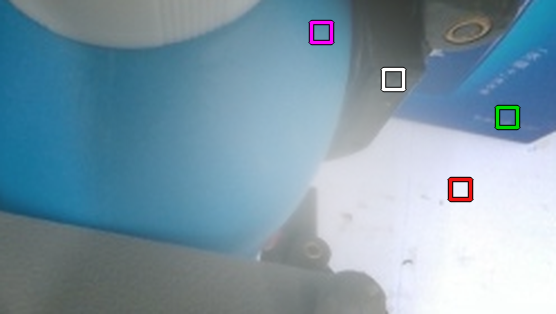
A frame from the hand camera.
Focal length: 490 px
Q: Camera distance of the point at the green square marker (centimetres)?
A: From where the picture was taken, the point at the green square marker is about 34.3 cm away.
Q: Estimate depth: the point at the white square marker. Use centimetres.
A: Relative to the camera, the point at the white square marker sits at a depth of 8.3 cm.
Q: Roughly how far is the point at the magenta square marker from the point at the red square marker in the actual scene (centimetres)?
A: The distance separating the point at the magenta square marker and the point at the red square marker is roughly 31.2 cm.
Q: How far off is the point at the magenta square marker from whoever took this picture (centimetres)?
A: Seen from the camera, the point at the magenta square marker lies at a depth of 7.6 cm.
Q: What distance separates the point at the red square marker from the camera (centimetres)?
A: The distance between the lens and the point at the red square marker is 36.0 cm.
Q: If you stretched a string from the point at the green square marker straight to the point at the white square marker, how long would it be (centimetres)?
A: Going straight from the point at the green square marker to the point at the white square marker covers 29.3 cm.
